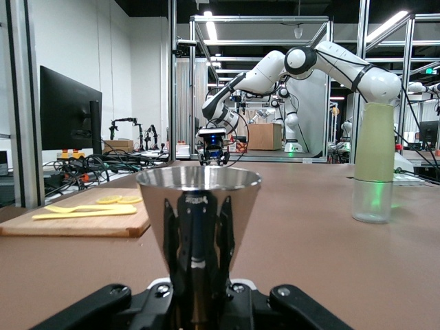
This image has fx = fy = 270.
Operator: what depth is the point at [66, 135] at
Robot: roughly 114.6 cm
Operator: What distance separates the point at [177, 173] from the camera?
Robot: roughly 11.0 cm
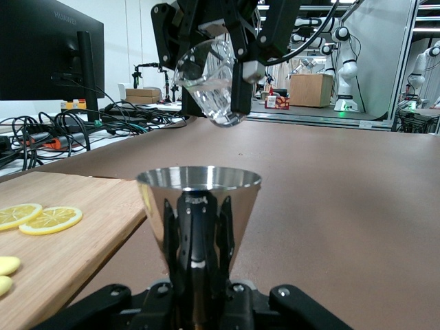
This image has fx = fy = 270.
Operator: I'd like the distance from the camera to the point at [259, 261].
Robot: roughly 26.7 cm
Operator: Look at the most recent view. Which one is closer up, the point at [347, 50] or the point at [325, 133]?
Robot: the point at [325, 133]
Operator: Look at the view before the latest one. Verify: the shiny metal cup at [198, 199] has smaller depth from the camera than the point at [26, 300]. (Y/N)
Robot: Y
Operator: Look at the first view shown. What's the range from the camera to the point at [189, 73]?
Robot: roughly 237.5 cm
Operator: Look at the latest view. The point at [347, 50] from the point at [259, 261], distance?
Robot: roughly 258.2 cm
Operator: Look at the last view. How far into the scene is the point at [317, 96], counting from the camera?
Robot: roughly 270.5 cm
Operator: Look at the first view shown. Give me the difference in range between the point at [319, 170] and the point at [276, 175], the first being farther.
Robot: roughly 21.4 cm
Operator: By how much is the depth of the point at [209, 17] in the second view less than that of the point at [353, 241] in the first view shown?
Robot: 14.3 cm
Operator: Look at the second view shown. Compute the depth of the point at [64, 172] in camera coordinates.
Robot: roughly 49.5 cm
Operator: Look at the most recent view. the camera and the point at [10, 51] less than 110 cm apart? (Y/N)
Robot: Y
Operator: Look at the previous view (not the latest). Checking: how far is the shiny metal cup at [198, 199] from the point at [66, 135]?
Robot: roughly 126.7 cm
